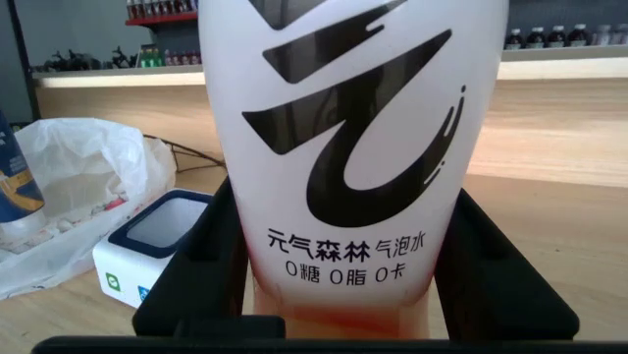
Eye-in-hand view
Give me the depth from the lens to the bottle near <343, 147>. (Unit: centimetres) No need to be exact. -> 6 centimetres from the camera.
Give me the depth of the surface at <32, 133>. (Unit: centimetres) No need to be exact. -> 48 centimetres from the camera.
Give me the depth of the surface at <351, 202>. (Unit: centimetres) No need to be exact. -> 7 centimetres from the camera.
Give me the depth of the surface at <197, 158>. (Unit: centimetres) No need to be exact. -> 66 centimetres from the camera.
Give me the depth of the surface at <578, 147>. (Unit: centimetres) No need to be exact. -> 39 centimetres from the camera.
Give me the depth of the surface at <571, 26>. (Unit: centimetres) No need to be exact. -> 150 centimetres from the camera.
